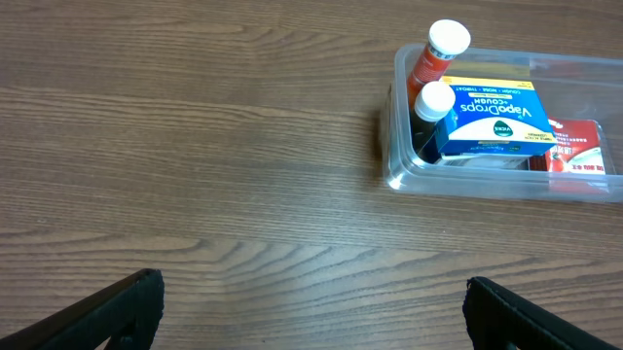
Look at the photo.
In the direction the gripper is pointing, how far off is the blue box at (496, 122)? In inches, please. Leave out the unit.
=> 9.1
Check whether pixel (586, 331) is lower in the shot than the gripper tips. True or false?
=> true
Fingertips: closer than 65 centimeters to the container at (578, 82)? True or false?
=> true
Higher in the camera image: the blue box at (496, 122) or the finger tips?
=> the blue box at (496, 122)
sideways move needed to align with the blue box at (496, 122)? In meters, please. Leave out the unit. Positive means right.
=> 0.182
